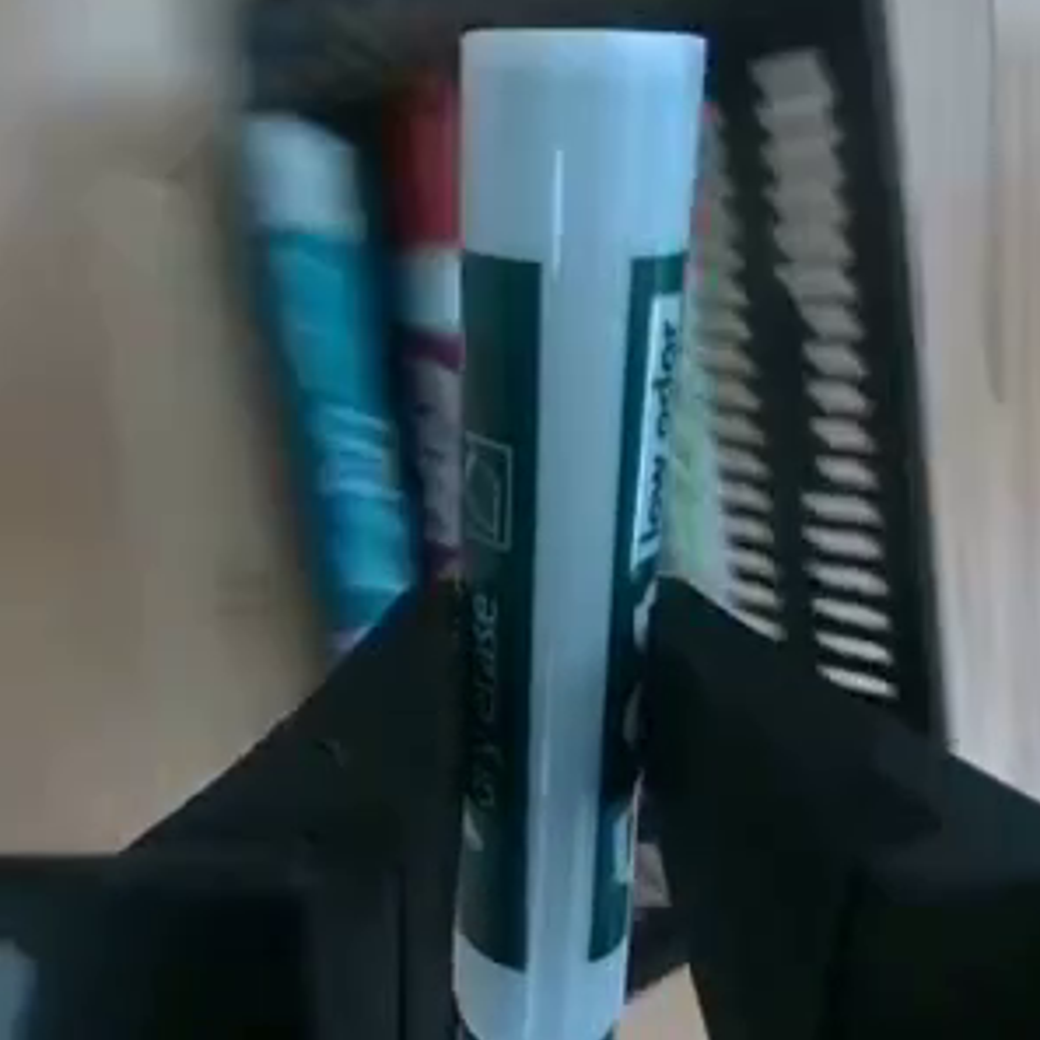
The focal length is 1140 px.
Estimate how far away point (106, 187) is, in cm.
17.9
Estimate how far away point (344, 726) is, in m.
0.074
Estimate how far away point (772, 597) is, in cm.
22.8
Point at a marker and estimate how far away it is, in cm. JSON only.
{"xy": [551, 488], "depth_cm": 8.3}
